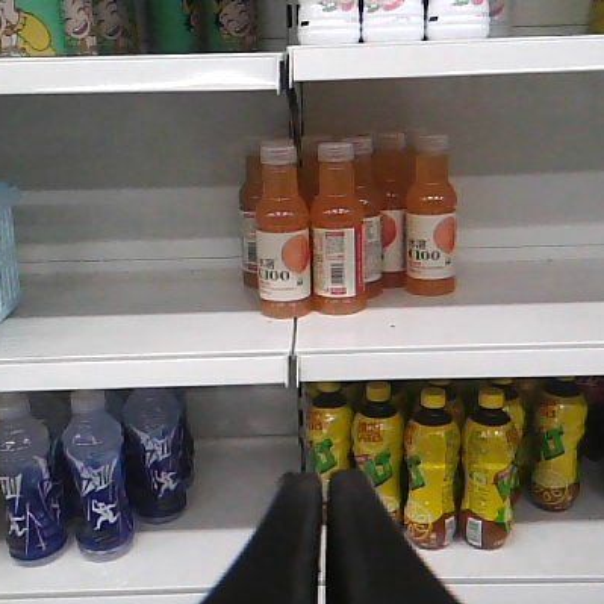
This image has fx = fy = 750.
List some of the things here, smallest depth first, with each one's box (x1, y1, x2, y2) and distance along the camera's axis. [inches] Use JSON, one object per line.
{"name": "orange juice bottle", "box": [256, 139, 312, 318], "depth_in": 33.4}
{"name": "orange juice bottle", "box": [310, 142, 366, 315], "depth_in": 33.7}
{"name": "orange juice bottle", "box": [345, 135, 383, 298], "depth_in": 35.4}
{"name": "yellow bottle", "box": [351, 381, 404, 522], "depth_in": 36.1}
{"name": "orange juice bottle", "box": [406, 135, 457, 295], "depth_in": 36.2}
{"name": "orange juice bottle", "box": [374, 132, 409, 288], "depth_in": 37.2}

